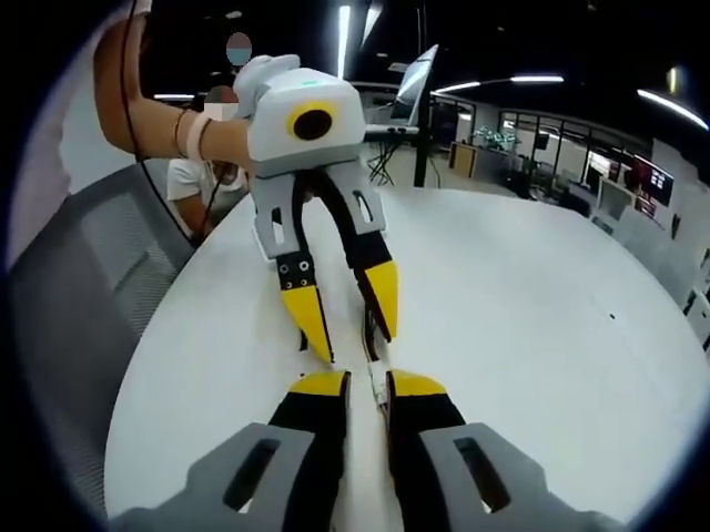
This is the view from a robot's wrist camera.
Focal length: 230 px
please estimate depth for the point at column 337, row 81
No need to be exact.
Answer: about 4 inches
Please verify whether the lens is less than 300 inches from the point at column 437, row 126. (yes/no)
Answer: yes
What distance is the point at column 264, row 302 from the camera at? No need to be exact.
Answer: about 8 inches
